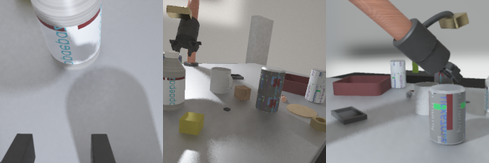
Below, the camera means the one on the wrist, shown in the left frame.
(1) Tell me the along-axis distance from the gripper's tips to the bottle at (71, 30). Report lengths in millimetres.
Solution: 105 mm more.
(2) In the gripper frame, how far must I translate up or down so I'm aligned with the bottle at (71, 30)? Report lengths in millimetres.
Solution: The bottle at (71, 30) is 35 mm up.
